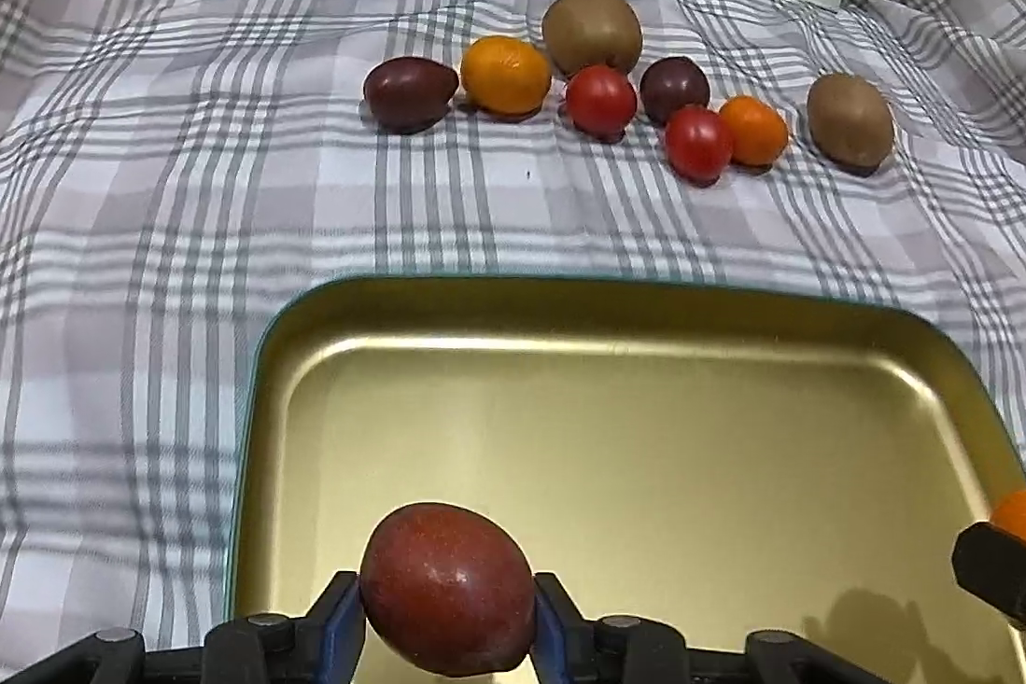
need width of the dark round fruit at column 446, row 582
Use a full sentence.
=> For the dark round fruit at column 446, row 582, the width is 3.4 centimetres.
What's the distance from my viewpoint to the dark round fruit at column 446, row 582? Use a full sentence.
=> The image puts the dark round fruit at column 446, row 582 at a depth of 12.7 centimetres.
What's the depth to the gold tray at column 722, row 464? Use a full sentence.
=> The camera sees the gold tray at column 722, row 464 at a depth of 25.8 centimetres.
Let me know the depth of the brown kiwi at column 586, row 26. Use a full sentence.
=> From the lens, the brown kiwi at column 586, row 26 is about 31.3 centimetres away.
